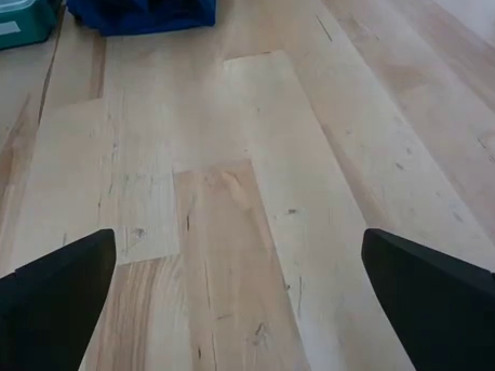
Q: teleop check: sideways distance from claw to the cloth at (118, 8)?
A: 8.4 centimeters left, more or less.
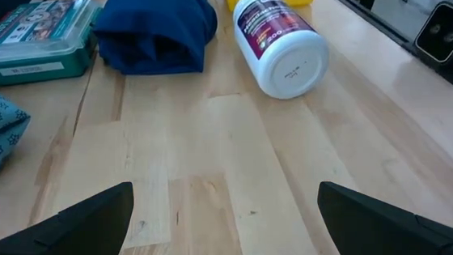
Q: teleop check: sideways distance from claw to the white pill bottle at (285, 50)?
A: 5.5 centimeters right, more or less.
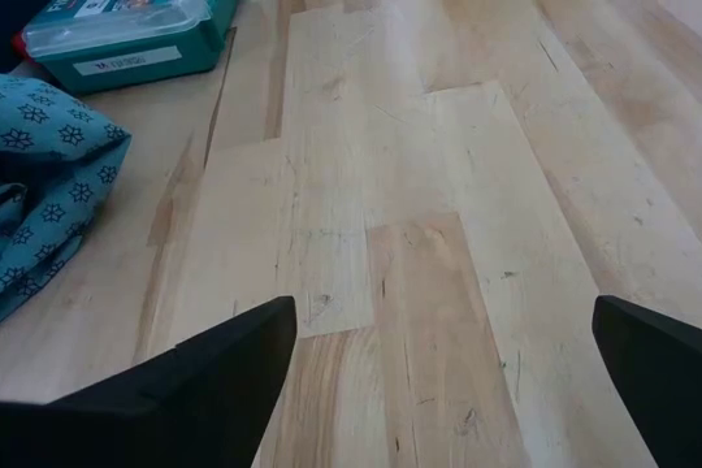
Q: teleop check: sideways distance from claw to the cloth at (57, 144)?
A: 17.1 centimeters left, more or less.
